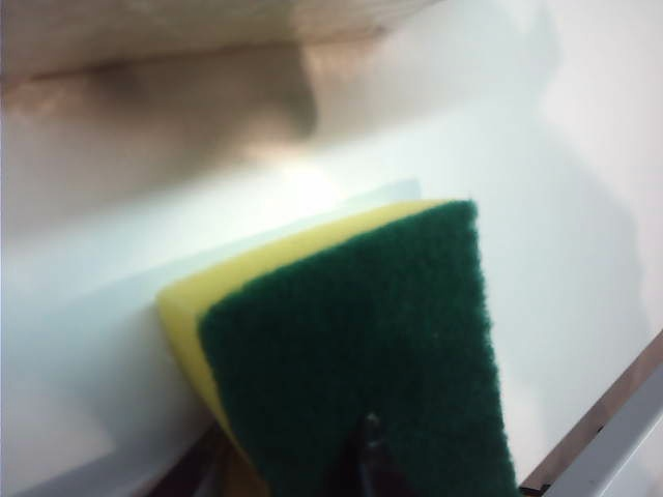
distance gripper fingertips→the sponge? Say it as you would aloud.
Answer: Three centimetres
